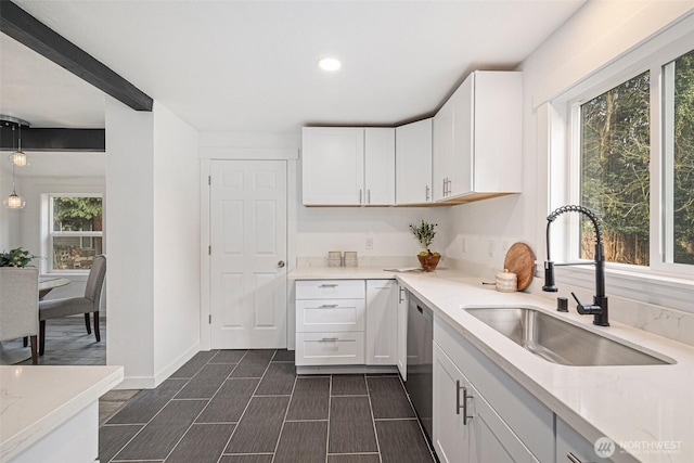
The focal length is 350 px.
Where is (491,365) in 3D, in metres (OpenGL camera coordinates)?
(0.49, -0.46, -1.18)

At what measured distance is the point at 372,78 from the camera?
2373 mm

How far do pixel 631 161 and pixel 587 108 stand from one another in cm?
46

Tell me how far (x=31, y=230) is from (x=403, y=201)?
5534 millimetres

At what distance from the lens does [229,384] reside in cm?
284

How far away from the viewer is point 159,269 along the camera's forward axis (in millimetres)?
2844

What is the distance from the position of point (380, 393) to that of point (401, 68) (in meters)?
2.34

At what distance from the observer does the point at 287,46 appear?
1951 mm

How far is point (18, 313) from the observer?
9.81 feet

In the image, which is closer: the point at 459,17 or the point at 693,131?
the point at 693,131

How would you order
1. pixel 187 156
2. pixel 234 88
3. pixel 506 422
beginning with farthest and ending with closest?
pixel 187 156, pixel 234 88, pixel 506 422

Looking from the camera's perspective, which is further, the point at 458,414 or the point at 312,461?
the point at 312,461

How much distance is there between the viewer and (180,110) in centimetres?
301

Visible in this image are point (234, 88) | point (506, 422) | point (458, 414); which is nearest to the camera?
point (506, 422)

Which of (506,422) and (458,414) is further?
(458,414)

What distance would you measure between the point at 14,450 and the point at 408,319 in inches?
91.8

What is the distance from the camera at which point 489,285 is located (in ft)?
7.57

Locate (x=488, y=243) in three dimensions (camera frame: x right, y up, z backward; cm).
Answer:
(107, -9, -262)

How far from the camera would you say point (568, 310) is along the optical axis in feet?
5.25

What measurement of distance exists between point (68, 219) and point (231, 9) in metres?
5.21

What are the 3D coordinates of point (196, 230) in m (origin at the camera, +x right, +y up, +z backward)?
(-1.56, 0.01, -3.59)

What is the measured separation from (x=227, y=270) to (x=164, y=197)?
1.06 m

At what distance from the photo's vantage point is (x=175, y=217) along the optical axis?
313 cm
